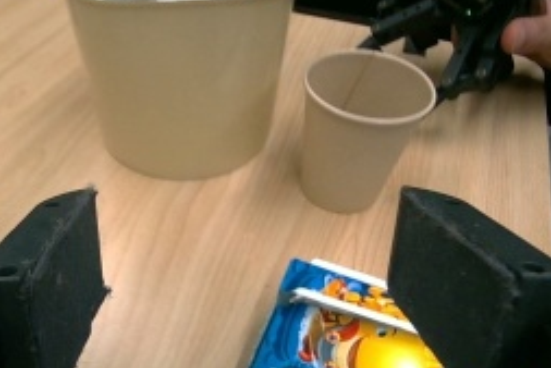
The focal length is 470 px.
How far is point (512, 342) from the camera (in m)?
0.08
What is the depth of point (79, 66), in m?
0.43
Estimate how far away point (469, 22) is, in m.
0.34
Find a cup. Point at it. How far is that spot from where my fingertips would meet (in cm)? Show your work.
Where the fingertips would meet: pixel (257, 243), depth ≈ 11.2 cm
Cup: pixel (371, 94), depth ≈ 30.8 cm
Forward = object depth - fingertip depth = 30.8 - 11.2 = 19.6 cm
Right of the fingertips ≈ 9.1 cm
Down from the fingertips ≈ -9.4 cm
Distance = √(forward² + right² + down²) = √(19.6² + 9.1² + (-9.4)²) = 23.6 cm
